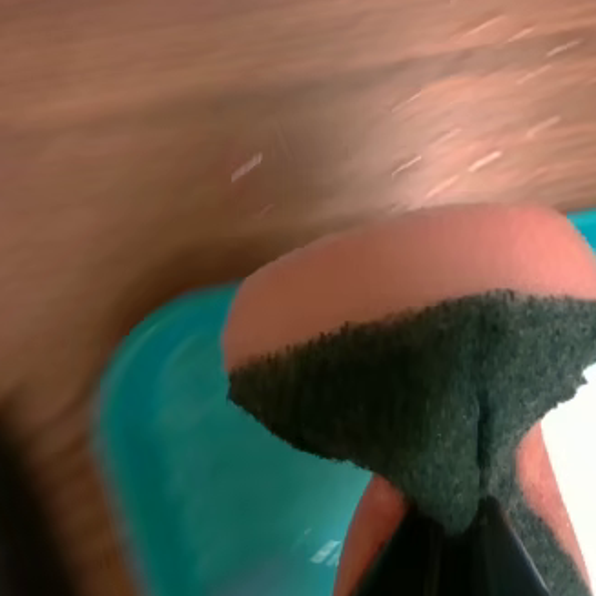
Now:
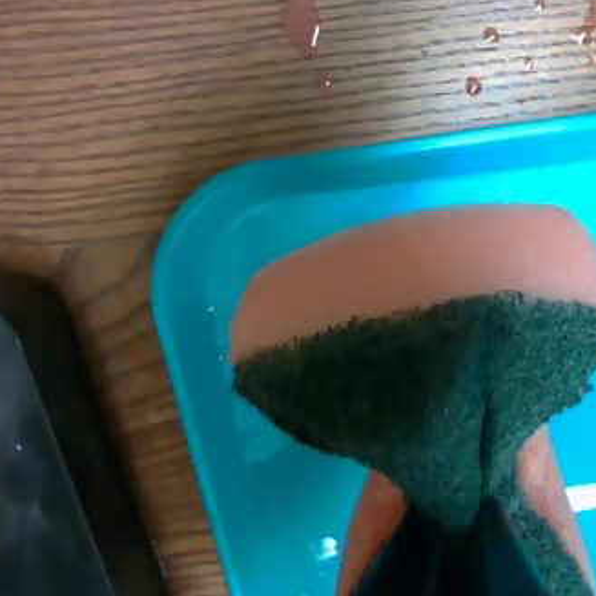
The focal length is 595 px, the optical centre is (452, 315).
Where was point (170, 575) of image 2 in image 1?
out of view
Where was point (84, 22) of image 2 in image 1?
[29, 174]
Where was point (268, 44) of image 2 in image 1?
[207, 182]
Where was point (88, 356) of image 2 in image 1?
[33, 490]
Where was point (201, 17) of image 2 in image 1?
[142, 162]
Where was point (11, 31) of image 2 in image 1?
out of view
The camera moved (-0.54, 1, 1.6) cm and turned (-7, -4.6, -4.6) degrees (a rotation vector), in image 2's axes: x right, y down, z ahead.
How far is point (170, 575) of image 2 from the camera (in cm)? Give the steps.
Same point in image 1: out of view, so can't triangulate
Depth by eye: about 25.1 cm
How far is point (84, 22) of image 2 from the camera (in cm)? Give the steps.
Same point in image 1: (29, 174)
Lens distortion: small
Without the rotation = (29, 174) rotated by (7, 4.6, 4.6) degrees = (97, 72)
Disparity in y = 72 - 22 = 50 px
Pixels from centre = 72 - 315 = -243 px
Depth = (focal length * move down - pixels from centre * move ahead) / disparity = (595 * 1 - (-243) * 1.6) / 50 = (595 - (-388.8)) / 50 = 983.8 / 50 = 19.7 cm
